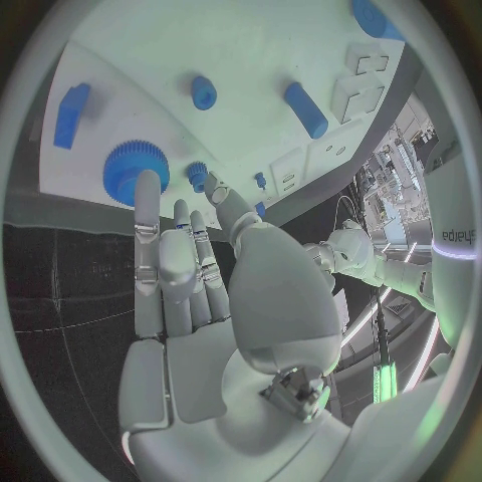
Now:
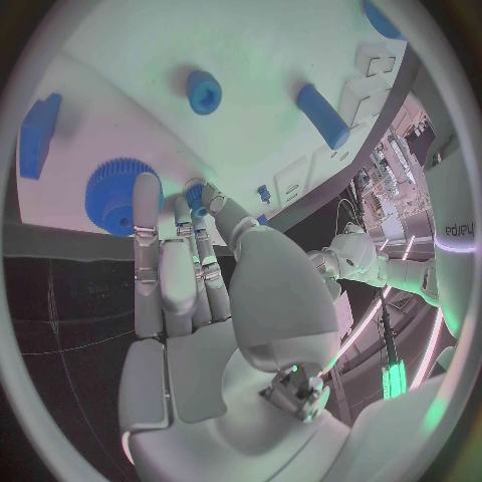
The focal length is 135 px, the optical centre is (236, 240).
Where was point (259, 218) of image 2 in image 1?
[257, 205]
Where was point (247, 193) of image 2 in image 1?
[245, 179]
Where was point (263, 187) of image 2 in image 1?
[260, 174]
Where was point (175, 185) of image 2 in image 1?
[180, 166]
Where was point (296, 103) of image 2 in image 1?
[284, 99]
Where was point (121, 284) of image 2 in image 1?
[123, 265]
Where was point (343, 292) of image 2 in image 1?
[340, 290]
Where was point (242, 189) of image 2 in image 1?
[240, 174]
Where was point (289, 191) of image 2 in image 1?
[286, 180]
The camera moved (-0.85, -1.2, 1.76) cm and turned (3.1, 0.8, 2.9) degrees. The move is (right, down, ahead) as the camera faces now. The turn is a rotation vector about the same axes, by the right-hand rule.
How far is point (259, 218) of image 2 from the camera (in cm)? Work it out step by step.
Same point in image 1: (257, 205)
Lens distortion: too large to triangulate
Depth by eye ≈ 28.2 cm
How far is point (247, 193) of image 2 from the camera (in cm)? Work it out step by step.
Same point in image 1: (245, 179)
Lens distortion: too large to triangulate
Depth by eye ≈ 17.9 cm
